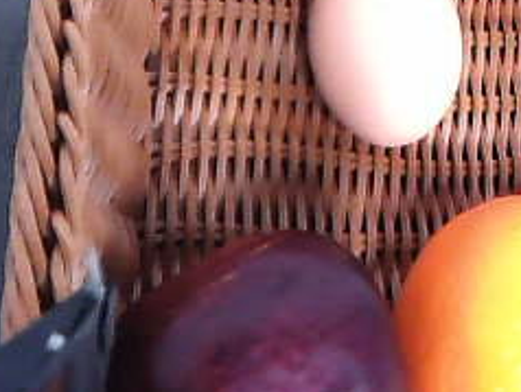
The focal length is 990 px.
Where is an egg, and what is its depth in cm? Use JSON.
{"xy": [386, 22], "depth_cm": 27.0}
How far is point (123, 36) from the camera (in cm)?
25.0
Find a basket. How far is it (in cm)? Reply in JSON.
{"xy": [180, 132], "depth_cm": 27.7}
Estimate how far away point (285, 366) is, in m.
0.20
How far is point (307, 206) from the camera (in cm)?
28.2
